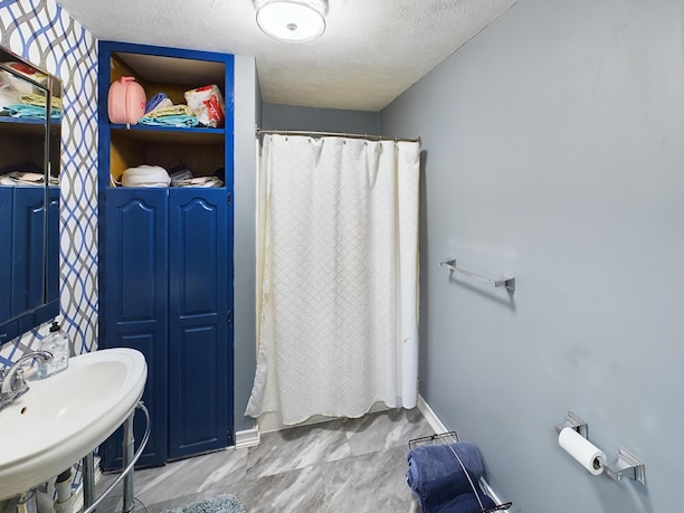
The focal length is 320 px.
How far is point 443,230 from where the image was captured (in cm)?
200

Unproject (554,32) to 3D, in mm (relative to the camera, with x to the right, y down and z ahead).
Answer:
(797, -837, 1207)

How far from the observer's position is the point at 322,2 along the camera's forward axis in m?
1.35

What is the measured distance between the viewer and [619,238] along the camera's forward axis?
998mm

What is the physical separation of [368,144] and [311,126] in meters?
0.97

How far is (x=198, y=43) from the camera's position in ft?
5.79

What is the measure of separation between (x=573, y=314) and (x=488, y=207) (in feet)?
2.09

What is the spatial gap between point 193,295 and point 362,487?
1.41 meters

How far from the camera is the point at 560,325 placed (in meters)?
1.21

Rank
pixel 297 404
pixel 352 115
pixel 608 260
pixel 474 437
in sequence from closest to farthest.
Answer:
pixel 608 260
pixel 474 437
pixel 297 404
pixel 352 115

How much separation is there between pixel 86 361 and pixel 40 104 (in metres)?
1.08

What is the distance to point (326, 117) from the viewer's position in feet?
9.31

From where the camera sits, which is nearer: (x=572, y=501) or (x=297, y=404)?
(x=572, y=501)

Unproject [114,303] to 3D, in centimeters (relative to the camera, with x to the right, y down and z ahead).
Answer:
(-126, 26, 178)

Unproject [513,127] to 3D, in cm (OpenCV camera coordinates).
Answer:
(76, -57, 142)

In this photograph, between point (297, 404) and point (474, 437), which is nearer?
point (474, 437)

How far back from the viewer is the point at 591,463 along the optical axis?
39.0 inches

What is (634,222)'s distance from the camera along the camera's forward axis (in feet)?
3.15

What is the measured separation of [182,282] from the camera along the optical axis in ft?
6.08

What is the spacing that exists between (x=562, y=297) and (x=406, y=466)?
1.33 m

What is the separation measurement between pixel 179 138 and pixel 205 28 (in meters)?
0.69

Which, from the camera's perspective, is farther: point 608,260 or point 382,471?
point 382,471

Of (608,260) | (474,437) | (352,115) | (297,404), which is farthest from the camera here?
(352,115)
